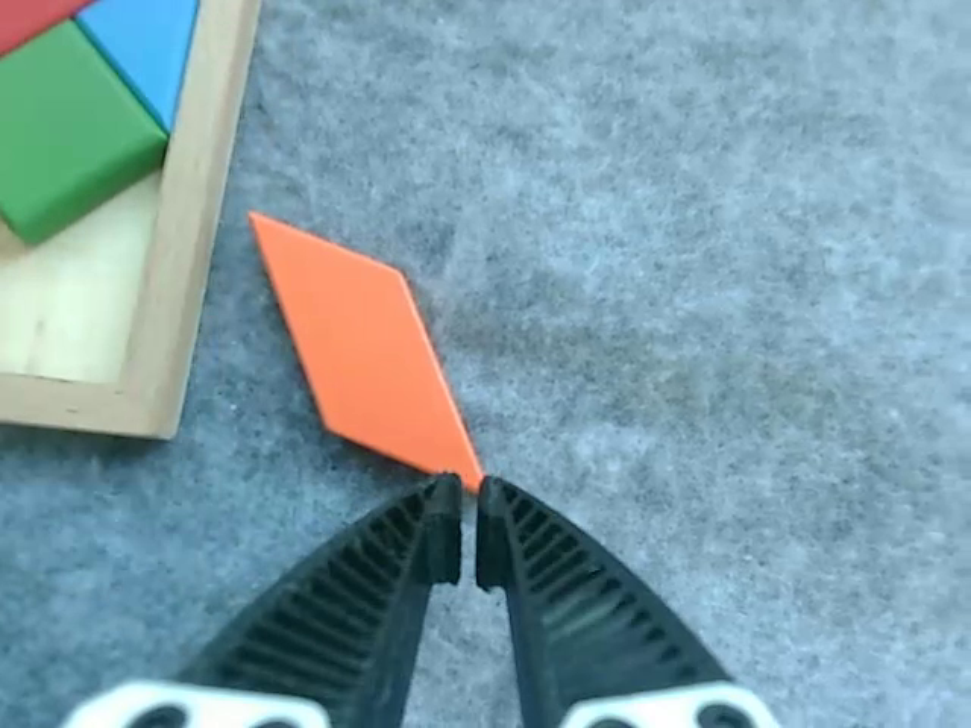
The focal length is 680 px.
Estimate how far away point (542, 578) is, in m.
0.095
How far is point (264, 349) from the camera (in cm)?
14.4
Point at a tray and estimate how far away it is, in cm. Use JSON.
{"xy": [182, 275], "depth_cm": 13.4}
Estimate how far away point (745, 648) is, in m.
0.141
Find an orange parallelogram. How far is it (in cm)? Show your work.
Pixel: (364, 349)
Edge pixels: (305, 374), (425, 327)
Size in pixels = sqrt((425 - 305)**2 + (374 - 327)**2) = 129 px
Real size ~ 2.5 cm
Distance from the camera = focal length * real size / size in pixels = 680 * 2.5 / 129 = 13.2 cm
